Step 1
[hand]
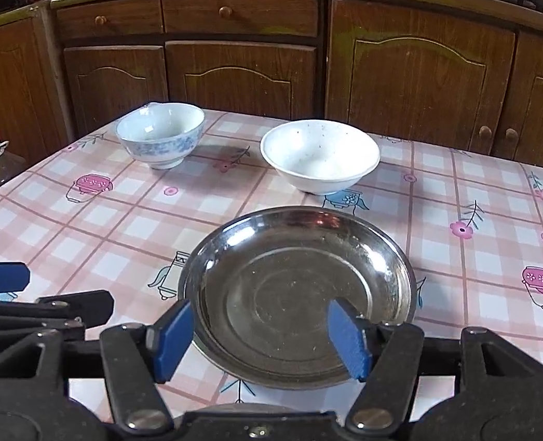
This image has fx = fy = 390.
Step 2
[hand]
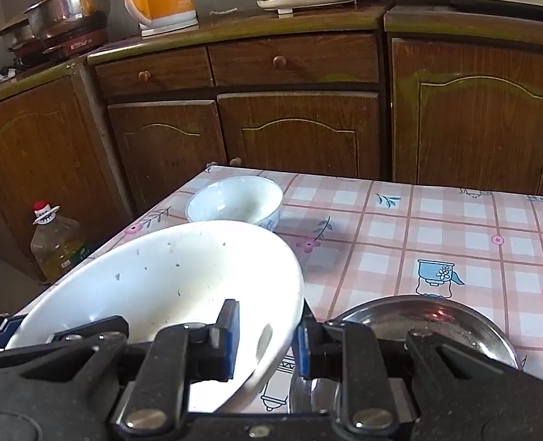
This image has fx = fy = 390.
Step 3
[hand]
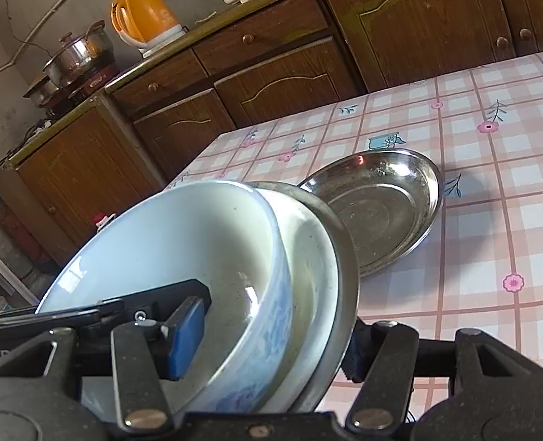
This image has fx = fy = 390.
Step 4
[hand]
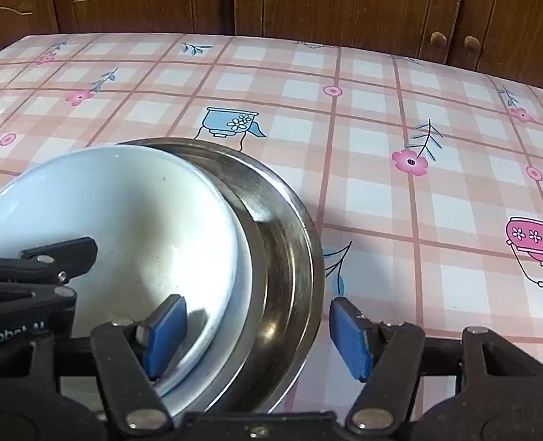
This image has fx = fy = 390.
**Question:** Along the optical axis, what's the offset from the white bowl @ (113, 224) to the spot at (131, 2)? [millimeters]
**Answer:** Roughly 447 mm farther from the camera.

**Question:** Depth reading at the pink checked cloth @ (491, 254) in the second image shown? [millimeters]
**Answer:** Close to 438 mm.

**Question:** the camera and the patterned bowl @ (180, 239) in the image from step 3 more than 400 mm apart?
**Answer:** No

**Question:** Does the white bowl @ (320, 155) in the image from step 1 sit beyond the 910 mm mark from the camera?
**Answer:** No

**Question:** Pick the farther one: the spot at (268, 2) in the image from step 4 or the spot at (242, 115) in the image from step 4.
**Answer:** The spot at (268, 2) in the image from step 4.

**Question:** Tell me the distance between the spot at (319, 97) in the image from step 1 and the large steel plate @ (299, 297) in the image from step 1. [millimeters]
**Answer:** Around 574 mm.

